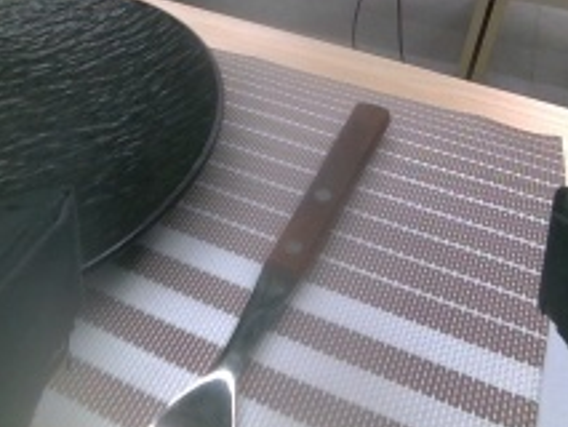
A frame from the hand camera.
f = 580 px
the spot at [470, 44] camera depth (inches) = 53.0
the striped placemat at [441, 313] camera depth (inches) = 7.5
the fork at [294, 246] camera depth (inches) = 7.7
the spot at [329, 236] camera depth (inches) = 8.3
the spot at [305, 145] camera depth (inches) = 9.7
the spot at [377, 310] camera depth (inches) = 7.5
